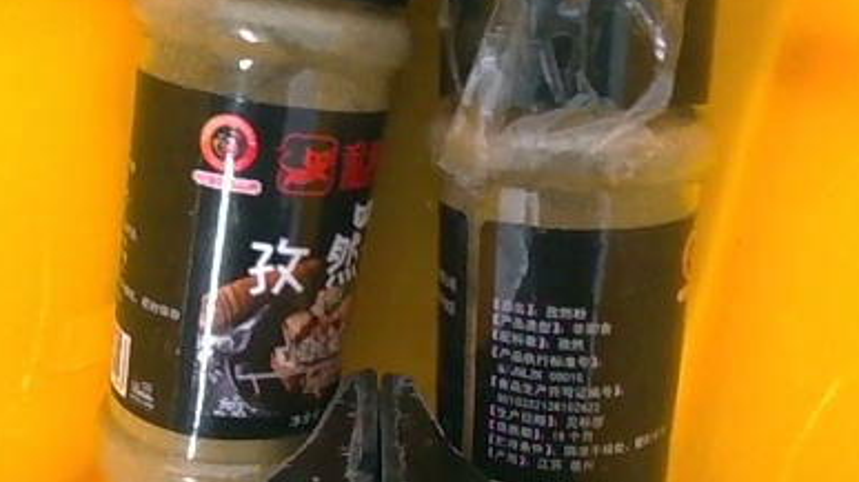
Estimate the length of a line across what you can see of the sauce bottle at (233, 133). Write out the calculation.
Actual size: about 3.9 cm
Edges: (134, 126), (379, 145)
Size in pixels = sqrt((379 - 134)^2 + (145 - 126)^2) = 246 px
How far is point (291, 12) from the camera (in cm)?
12.6
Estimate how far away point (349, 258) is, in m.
0.145
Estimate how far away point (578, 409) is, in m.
0.141
